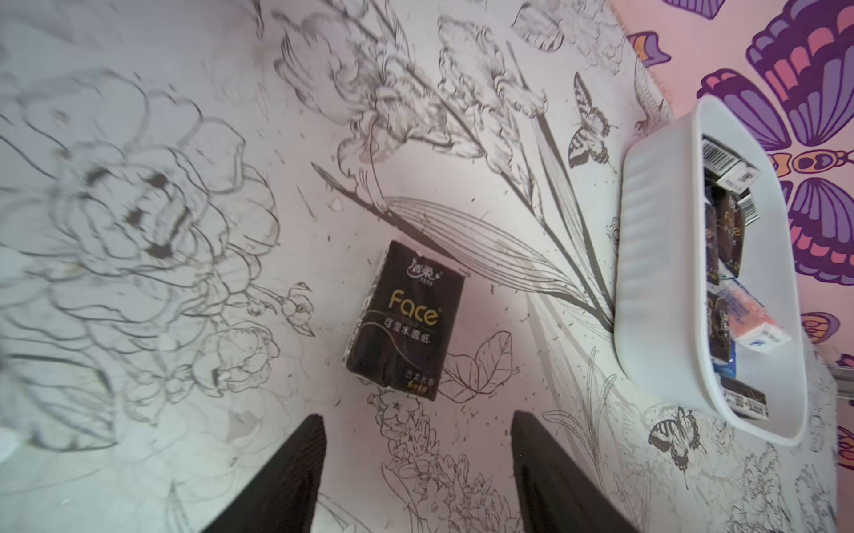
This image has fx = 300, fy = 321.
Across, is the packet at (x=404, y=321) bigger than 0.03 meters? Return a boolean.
True
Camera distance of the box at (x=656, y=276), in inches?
8.7 inches
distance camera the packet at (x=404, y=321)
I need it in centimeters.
14.4 centimeters
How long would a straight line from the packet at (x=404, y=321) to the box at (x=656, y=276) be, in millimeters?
199 millimeters
